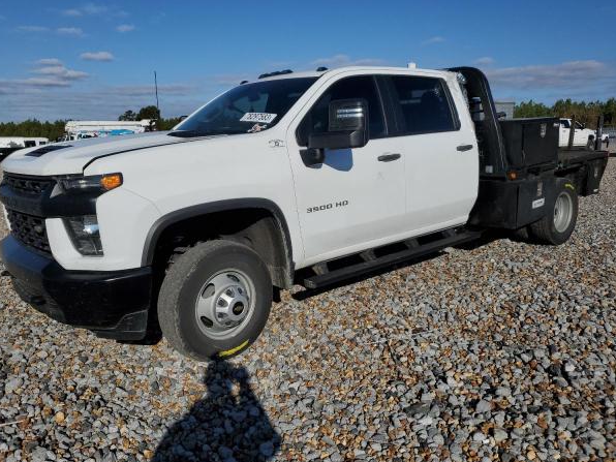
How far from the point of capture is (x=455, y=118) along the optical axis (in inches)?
204

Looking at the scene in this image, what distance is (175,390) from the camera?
11.0 feet

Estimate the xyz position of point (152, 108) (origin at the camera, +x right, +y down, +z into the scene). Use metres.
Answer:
(-15.47, -12.23, 51.84)

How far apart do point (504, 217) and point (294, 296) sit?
2549 mm

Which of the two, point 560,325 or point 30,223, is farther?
point 560,325

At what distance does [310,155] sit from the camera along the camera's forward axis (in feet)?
12.5

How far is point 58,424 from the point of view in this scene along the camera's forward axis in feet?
9.79

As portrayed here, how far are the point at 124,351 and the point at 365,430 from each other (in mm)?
1964

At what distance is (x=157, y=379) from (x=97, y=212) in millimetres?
1224

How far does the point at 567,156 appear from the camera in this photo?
6980mm

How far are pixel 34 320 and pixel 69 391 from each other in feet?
4.59

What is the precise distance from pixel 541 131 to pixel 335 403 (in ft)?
14.0

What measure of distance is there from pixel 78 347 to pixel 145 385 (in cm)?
85

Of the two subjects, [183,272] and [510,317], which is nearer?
[183,272]

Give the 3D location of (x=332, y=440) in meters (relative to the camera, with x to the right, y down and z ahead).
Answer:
(0.13, 1.13, 2.82)

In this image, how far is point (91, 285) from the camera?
3.03m

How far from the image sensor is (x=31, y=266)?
10.8 ft

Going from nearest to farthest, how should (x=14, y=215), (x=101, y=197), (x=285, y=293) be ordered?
(x=101, y=197), (x=14, y=215), (x=285, y=293)

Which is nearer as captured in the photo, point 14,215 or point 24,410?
point 24,410

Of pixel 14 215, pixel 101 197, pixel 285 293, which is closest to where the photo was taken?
pixel 101 197

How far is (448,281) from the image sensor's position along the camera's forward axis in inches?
208

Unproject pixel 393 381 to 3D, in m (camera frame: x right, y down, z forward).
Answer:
(0.55, 0.97, 3.37)

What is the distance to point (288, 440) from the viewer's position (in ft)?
9.32
